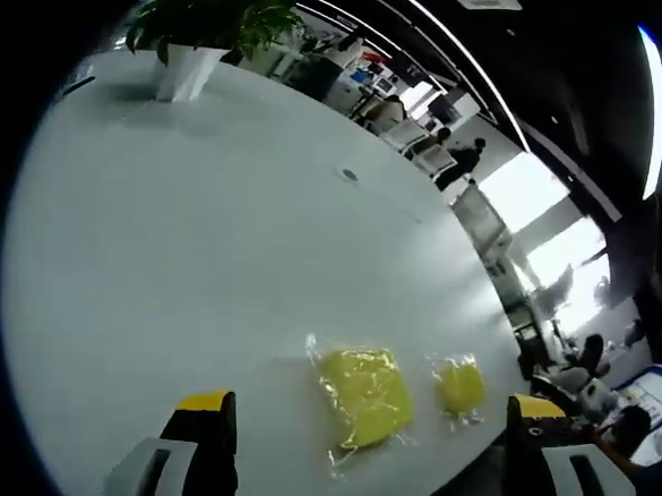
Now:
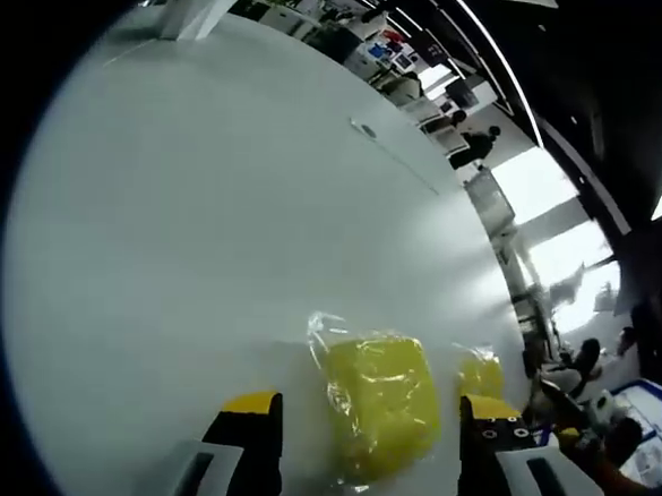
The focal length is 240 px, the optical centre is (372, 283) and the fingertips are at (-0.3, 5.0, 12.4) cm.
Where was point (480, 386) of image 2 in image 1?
[459, 388]
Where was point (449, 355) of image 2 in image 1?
[429, 362]
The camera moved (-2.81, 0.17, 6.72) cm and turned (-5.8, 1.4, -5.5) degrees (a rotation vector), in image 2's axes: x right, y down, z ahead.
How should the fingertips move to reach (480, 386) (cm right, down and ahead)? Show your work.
In image 1: (459, 388)
Lens distortion: too large to triangulate
Depth by eye ≈ 24.4 cm
Right of the camera ≈ 12.8 cm
Down from the camera ≈ 12.2 cm
Offset = (right, down, depth) - fingertips = (12.8, 12.2, 24.4) - (-0.3, 5.0, 12.4) = (13.1, 7.2, 12.0) cm
Between the fingers? no
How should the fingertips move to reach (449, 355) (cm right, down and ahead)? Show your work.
In image 1: (429, 362)
Lens distortion: small
Corrected for the turn = (429, 362) rotated by (5.8, -1.4, 5.5) degrees = (415, 340)
Disparity in x = 415 - 449 = -34 px
Pixels from centre = 415 - 372 = 43 px
Depth = (focal length × move right - pixels from centre × move ahead) / disparity = (240 × (-2.81) - 43 × 6.72) / (-34) = (-674.4 - 288.96) / (-34) = -963.36 / (-34) = 28.3 cm
Right of the camera ≈ 9.8 cm
Down from the camera ≈ 9.0 cm
Offset = (right, down, depth) - fingertips = (9.8, 9.0, 28.3) - (-0.3, 5.0, 12.4) = (10.1, 4.0, 15.9) cm
Between the fingers? no
